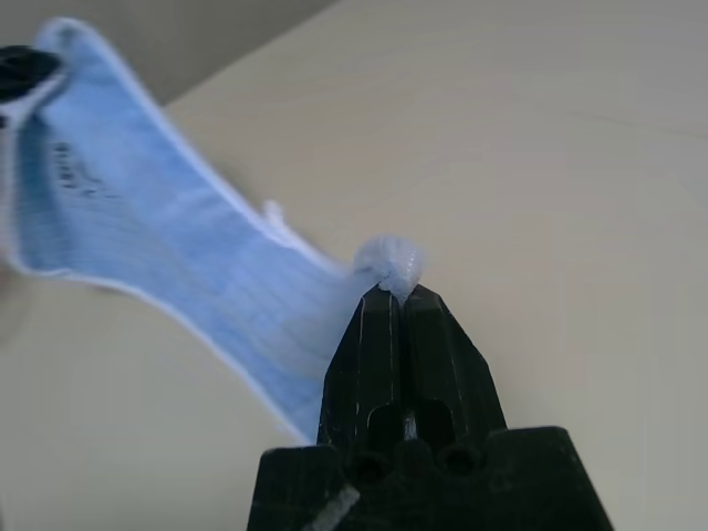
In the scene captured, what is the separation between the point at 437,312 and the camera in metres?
0.103

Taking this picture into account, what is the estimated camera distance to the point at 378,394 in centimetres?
8.2

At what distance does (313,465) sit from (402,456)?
0.046 ft

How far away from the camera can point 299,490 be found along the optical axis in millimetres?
64

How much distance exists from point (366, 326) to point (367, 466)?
0.122 feet

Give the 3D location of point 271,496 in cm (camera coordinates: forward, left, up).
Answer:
(6.3, 1.1, -3.4)

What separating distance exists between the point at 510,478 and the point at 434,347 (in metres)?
0.032

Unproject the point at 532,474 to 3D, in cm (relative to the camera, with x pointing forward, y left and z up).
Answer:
(6.3, -2.7, -3.1)

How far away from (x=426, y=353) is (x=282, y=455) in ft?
0.119

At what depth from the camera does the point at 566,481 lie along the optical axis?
6.2 cm

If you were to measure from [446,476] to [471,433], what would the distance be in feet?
0.036

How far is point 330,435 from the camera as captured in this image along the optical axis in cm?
8.0

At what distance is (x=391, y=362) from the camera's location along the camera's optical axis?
3.54 inches

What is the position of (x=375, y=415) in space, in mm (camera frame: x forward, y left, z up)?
(80, -5, -28)

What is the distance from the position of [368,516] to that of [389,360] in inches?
1.32

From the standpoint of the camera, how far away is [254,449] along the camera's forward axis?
0.857 ft

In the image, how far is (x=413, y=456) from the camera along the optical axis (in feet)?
0.223

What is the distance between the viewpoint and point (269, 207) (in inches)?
16.13
